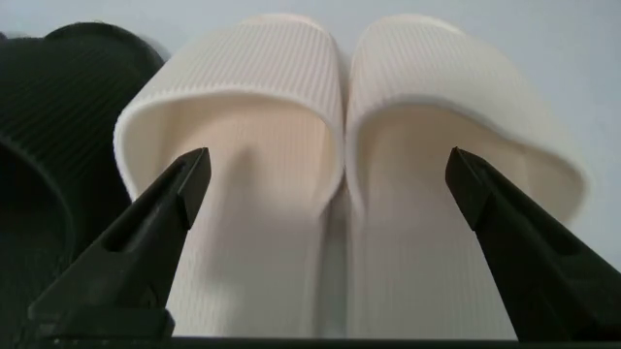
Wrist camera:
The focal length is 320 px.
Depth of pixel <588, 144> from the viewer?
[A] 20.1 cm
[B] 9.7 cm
[A] 20.1 cm

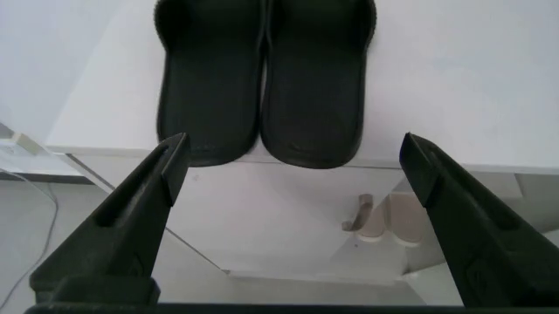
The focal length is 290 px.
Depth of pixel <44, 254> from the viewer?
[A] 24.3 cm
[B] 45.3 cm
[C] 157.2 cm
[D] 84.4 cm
[D] 84.4 cm

